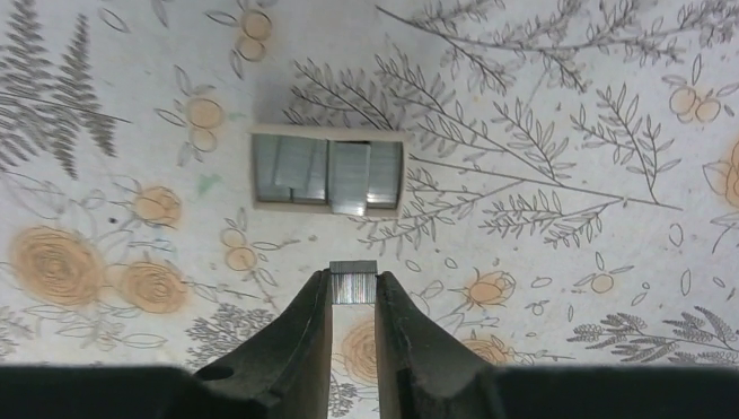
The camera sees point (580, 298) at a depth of 8 inches.
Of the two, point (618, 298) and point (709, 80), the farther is point (618, 298).
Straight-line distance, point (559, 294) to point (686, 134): 3 inches.
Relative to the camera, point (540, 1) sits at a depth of 6 inches.
